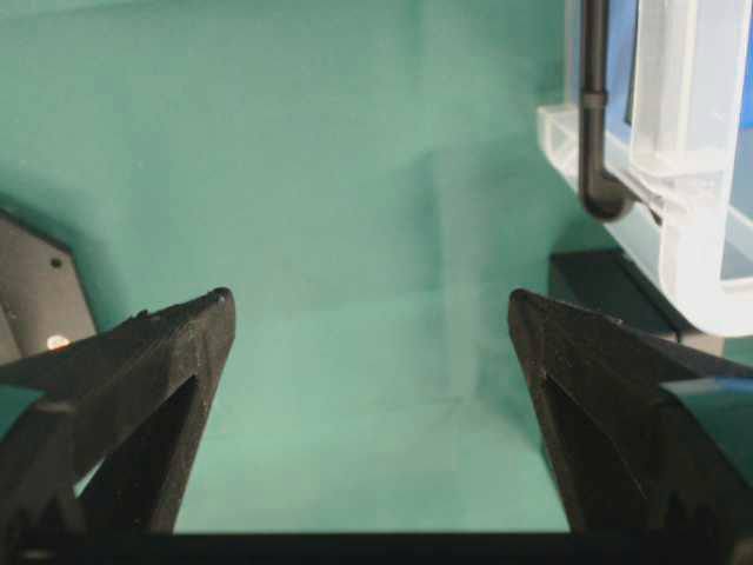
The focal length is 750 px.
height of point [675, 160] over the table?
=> 0.161 meters
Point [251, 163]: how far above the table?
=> 0.000 meters
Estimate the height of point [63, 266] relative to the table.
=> 0.020 meters
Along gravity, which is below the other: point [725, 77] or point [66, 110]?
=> point [66, 110]
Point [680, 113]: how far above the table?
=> 0.161 meters
